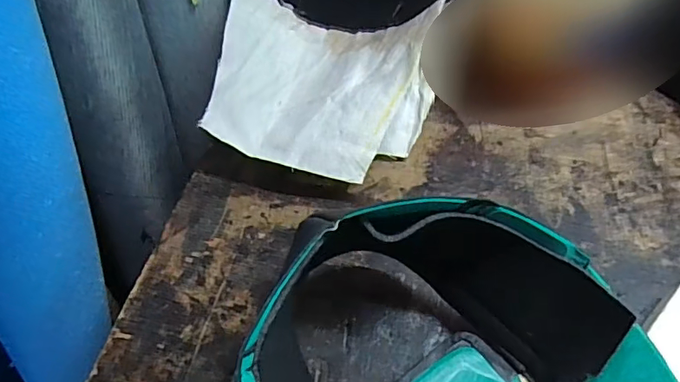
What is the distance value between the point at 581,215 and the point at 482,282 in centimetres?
11.8

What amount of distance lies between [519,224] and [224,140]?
0.22 m

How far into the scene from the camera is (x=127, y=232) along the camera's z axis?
0.52 meters

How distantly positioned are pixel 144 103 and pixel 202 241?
0.593 ft

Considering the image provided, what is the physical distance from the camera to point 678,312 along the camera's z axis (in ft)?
0.91

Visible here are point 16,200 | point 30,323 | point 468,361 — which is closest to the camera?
point 468,361

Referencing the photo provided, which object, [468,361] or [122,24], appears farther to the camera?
[122,24]

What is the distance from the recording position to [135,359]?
314 mm

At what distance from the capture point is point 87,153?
1.551 ft

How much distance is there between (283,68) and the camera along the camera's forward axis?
418 mm

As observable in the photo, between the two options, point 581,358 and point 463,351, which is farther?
point 463,351

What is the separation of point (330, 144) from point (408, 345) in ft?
0.49

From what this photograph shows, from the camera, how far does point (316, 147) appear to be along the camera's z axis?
1.193 ft

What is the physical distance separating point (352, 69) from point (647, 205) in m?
0.24

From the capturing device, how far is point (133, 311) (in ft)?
1.09

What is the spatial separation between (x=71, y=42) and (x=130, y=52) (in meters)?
0.05

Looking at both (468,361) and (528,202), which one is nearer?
(468,361)

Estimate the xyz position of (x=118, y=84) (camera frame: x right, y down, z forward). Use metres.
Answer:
(-0.193, -0.093, 0.449)

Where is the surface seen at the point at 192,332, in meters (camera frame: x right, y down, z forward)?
(-0.094, 0.090, 0.322)

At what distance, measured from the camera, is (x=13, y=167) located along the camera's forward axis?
338 millimetres

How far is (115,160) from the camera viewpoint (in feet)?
1.58

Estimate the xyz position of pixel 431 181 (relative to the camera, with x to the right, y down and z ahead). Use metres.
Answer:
(0.070, -0.007, 0.381)

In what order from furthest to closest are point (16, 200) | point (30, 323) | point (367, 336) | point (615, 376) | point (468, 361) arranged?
1. point (30, 323)
2. point (16, 200)
3. point (367, 336)
4. point (468, 361)
5. point (615, 376)
